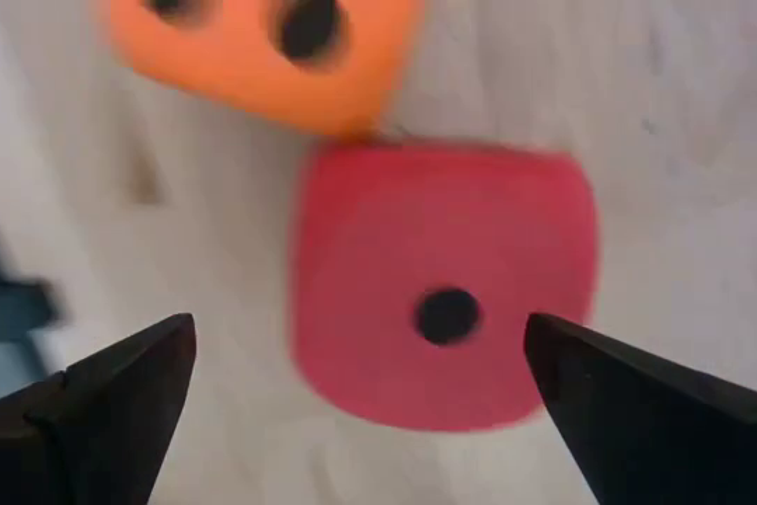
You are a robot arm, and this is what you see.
In 3D, how far are the fingertips from the red die @ (442, 282)? -> About 28 millimeters.
